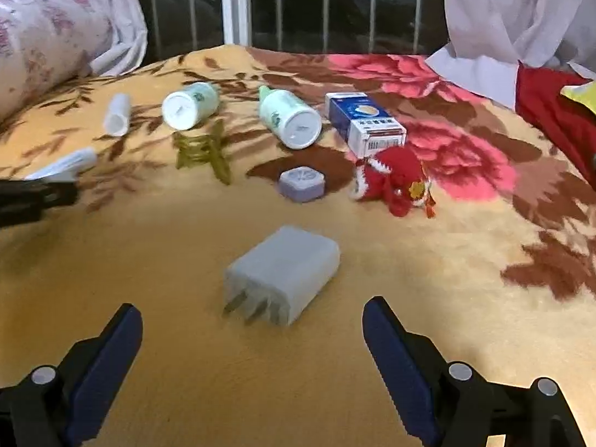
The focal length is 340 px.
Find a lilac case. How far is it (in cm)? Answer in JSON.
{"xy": [302, 184], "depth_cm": 27.0}
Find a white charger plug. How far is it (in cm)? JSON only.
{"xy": [285, 275], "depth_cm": 15.4}
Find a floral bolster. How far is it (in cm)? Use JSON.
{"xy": [33, 35], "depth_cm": 43.6}
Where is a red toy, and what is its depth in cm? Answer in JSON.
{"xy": [395, 179], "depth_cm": 23.6}
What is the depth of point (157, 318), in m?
0.152
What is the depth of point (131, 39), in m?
0.657
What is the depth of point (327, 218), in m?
0.254
